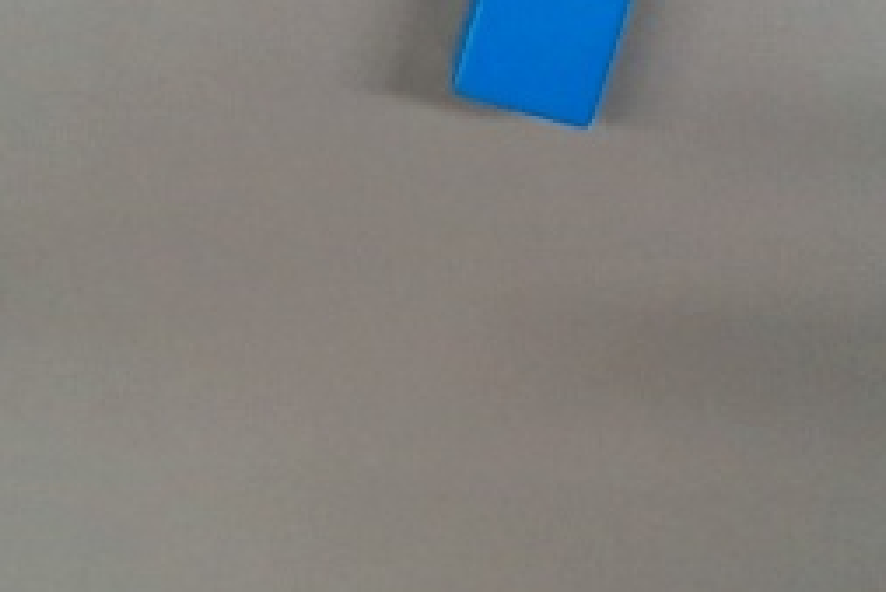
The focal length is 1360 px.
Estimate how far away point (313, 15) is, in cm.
49.8
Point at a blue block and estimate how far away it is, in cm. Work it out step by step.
Location: (548, 22)
Opposite edges: (466, 16), (614, 59)
Size in the image = sqrt((614 - 466)^2 + (59 - 16)^2) = 154 px
Actual size: about 5.2 cm
Depth = focal length * actual size / size in the image = 1360 * 5.2 / 154 = 45.9 cm
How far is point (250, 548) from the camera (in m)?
0.548
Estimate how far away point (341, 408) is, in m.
0.535
